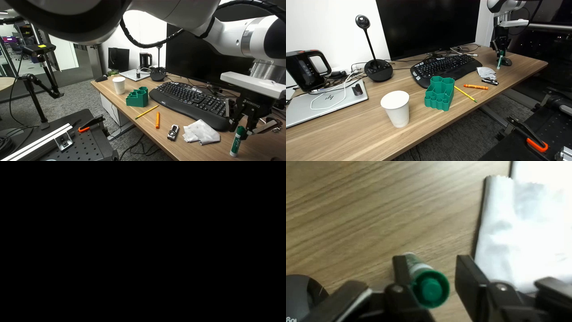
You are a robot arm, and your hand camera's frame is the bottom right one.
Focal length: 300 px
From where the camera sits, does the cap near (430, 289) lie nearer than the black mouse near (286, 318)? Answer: yes
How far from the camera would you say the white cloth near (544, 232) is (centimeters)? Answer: 26.3
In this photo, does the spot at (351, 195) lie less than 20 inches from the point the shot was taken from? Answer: yes
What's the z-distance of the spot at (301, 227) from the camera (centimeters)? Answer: 24.2
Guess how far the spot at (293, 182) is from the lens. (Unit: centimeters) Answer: 24.0
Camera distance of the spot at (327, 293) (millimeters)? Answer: 241
